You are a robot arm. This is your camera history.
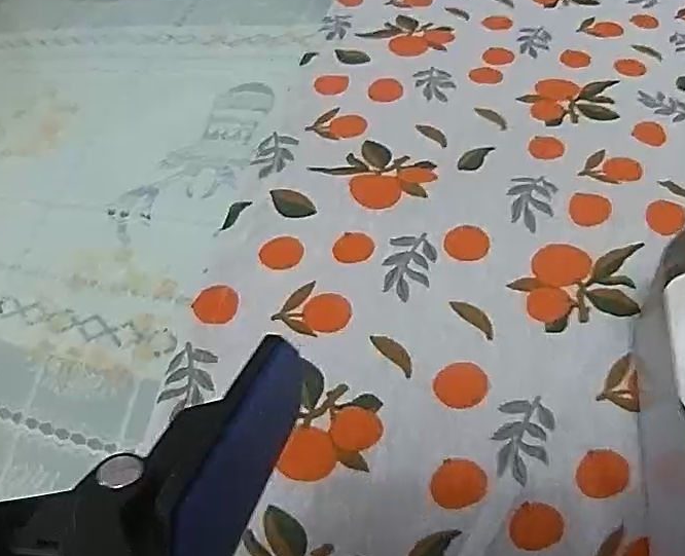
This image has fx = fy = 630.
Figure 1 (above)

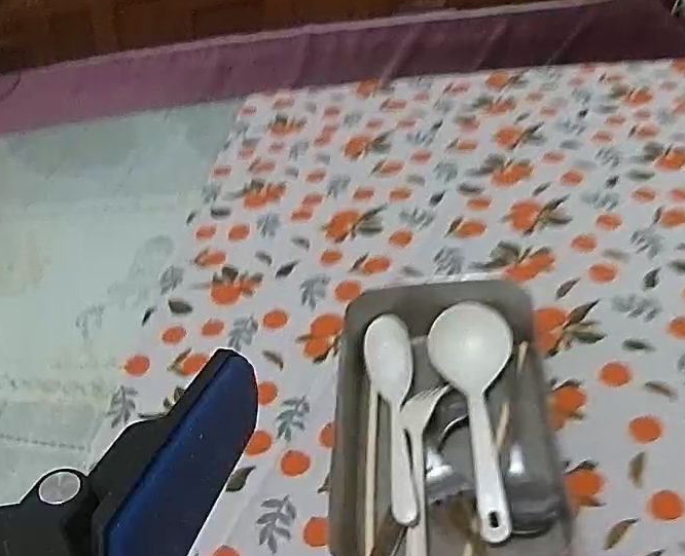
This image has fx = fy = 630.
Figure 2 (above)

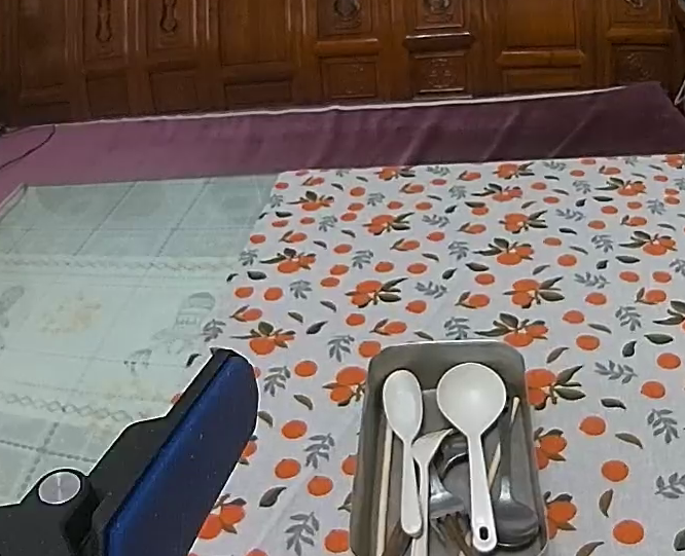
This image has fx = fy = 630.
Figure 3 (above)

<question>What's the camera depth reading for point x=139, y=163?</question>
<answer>1358mm</answer>
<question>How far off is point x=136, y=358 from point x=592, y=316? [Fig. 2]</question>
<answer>360mm</answer>
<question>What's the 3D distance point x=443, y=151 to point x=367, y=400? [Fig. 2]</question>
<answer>319mm</answer>
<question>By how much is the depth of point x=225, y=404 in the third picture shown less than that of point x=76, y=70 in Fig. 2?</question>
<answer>1331mm</answer>
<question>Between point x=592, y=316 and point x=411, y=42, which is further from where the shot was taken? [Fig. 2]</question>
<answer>point x=411, y=42</answer>
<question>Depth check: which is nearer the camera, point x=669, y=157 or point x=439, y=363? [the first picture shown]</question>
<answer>point x=439, y=363</answer>
